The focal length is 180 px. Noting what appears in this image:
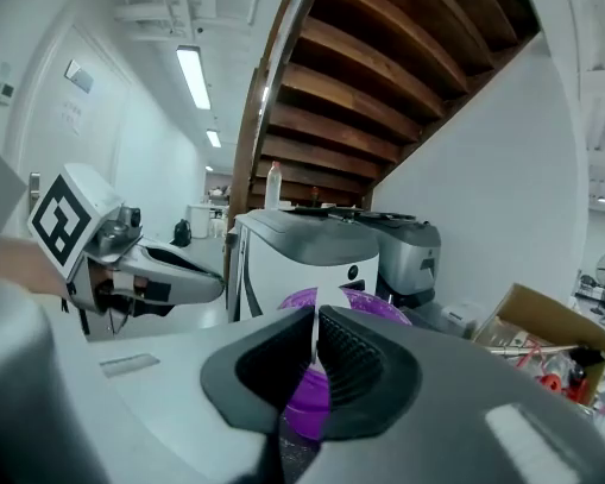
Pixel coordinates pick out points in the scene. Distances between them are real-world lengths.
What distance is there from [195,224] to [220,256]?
1.367 meters

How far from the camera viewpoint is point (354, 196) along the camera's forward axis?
192.3 centimetres

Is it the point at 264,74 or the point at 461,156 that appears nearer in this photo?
the point at 461,156

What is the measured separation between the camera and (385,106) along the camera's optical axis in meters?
0.946

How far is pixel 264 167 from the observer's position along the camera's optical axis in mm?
1448

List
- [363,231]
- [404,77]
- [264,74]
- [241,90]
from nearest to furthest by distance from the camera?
[363,231] → [404,77] → [264,74] → [241,90]

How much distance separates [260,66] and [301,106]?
464 millimetres

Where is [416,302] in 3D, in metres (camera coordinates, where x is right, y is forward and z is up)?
(0.685, 0.961, -0.390)

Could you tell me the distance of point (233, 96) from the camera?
201.5 centimetres

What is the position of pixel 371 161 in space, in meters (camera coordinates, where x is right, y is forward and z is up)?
(0.642, 1.493, 0.752)

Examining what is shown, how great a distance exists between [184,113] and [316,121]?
2.968 m

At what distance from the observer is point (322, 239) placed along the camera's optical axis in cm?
52.8

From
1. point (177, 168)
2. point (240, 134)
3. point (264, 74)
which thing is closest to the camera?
point (264, 74)

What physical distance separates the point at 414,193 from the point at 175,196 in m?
3.922

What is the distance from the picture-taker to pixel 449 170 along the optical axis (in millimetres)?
959

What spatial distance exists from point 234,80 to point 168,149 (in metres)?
1.591

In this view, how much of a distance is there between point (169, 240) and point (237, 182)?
9.001ft

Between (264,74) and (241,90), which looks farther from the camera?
(241,90)

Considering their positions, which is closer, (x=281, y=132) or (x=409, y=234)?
(x=409, y=234)

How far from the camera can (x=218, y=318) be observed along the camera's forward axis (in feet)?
5.305

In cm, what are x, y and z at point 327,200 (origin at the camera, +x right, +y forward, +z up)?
(26.1, 184.2, 43.9)

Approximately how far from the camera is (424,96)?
785mm

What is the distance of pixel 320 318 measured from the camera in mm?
107
